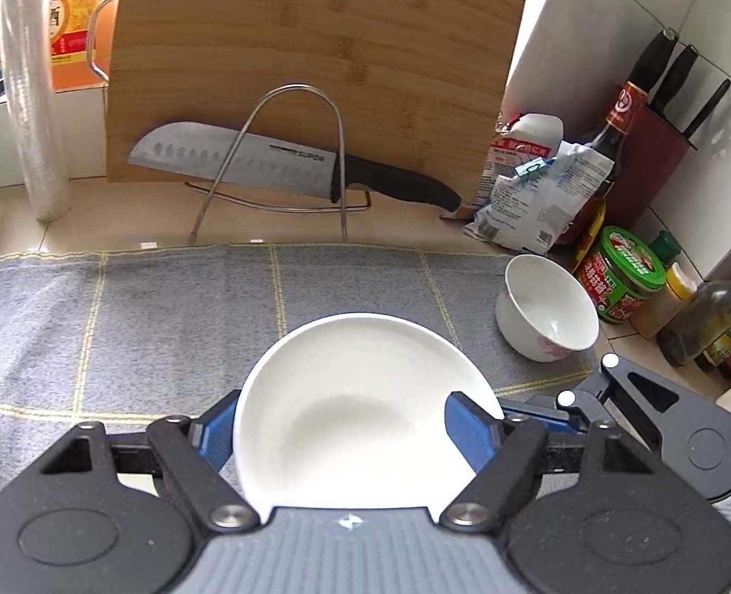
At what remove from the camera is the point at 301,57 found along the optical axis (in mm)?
277

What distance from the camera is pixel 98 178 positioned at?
0.358 metres

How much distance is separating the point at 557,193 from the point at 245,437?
412mm

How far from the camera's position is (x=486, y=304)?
38.8 cm

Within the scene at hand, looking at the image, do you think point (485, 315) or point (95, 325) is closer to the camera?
point (95, 325)

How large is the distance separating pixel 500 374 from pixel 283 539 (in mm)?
319

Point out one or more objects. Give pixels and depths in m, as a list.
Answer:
- grey mat (139, 318): 0.273 m

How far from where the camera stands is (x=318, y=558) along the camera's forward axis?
0.045 metres

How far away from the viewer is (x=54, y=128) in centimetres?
25.3

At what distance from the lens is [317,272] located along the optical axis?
0.352 meters

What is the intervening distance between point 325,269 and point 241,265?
7.5 centimetres

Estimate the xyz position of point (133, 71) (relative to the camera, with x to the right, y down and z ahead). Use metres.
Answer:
(-0.178, -0.177, 0.238)

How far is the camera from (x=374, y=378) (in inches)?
6.40

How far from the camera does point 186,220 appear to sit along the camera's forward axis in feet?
1.149

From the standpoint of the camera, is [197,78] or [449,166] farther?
[449,166]

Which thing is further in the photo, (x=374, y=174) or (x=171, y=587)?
(x=374, y=174)

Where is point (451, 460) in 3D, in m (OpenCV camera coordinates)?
(0.035, 0.065, 0.148)

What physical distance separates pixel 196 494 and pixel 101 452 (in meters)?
0.030
